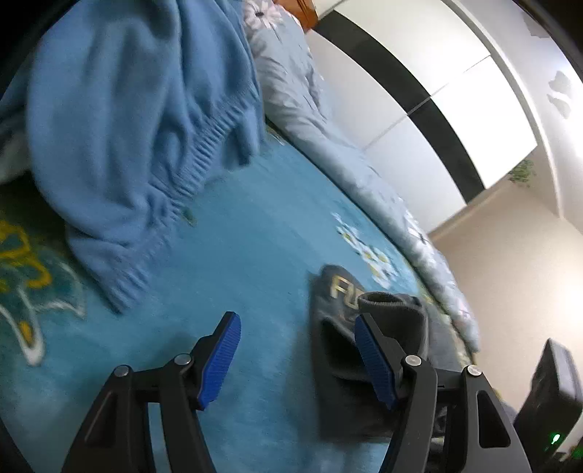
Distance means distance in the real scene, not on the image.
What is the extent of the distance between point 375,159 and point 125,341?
71.75 inches

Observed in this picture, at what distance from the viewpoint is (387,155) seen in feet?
4.992

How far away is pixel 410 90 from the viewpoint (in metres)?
1.156

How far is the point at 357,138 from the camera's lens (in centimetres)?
148.3

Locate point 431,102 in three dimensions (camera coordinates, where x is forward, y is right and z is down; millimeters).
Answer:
(1160, 1034, -1162)

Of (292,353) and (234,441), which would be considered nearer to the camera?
(234,441)

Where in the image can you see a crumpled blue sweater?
(127, 127)

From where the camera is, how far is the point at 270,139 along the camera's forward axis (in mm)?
409

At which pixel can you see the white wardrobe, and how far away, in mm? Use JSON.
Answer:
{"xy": [418, 108], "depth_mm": 1228}

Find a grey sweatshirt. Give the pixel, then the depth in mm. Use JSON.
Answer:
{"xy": [338, 368], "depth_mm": 158}

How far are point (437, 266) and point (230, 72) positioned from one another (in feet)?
2.633

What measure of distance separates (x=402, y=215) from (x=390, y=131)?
1.161m

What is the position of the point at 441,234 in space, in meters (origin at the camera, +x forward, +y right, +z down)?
(2.797, 2.174, -0.321)

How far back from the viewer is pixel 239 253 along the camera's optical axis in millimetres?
185

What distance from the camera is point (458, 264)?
7.546ft

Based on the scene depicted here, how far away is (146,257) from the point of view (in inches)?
4.28

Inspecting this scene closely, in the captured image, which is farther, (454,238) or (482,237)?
(454,238)

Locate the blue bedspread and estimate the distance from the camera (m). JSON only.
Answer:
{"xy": [237, 254], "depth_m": 0.181}

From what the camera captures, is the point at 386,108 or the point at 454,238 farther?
the point at 454,238

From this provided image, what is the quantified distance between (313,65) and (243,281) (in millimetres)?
843

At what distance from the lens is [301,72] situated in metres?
0.527
